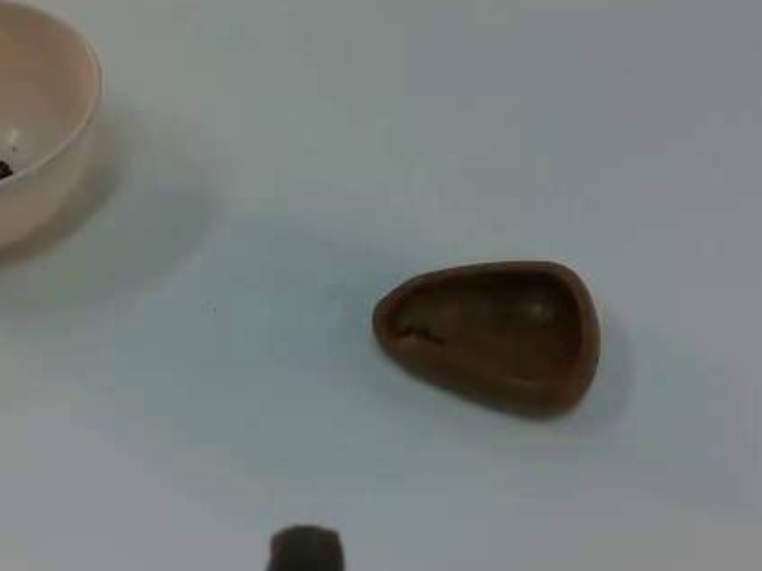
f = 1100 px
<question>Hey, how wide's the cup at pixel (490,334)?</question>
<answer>Best guess: 63 mm.</answer>
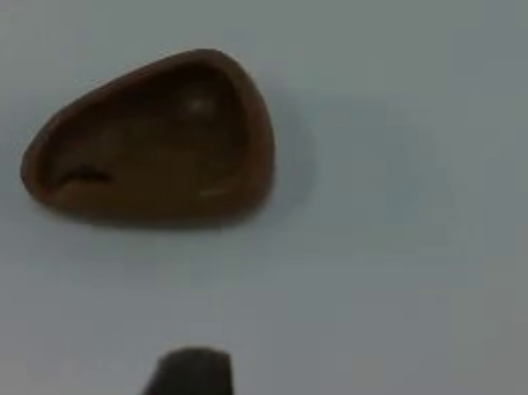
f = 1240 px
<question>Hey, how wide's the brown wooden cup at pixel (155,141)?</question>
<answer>Best guess: 65 mm.</answer>
